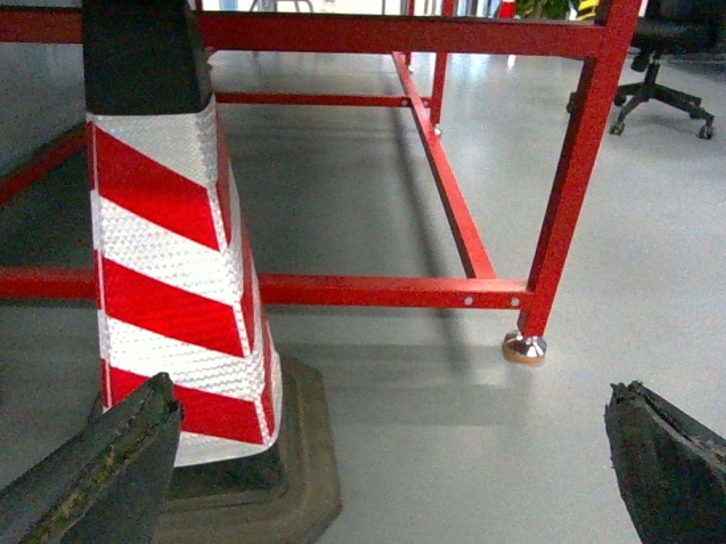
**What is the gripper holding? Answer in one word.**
Nothing

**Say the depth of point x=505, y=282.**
approximately 91.5 cm

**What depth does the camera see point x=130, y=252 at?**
approximately 50.9 cm

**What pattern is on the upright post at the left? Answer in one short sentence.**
It has red and white diagonal stripes.

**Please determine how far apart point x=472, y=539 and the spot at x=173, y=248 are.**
approximately 51.1 cm

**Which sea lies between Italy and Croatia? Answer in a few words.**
The Adriatic Sea

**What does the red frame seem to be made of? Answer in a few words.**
Painted metal

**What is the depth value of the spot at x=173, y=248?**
approximately 51.4 cm

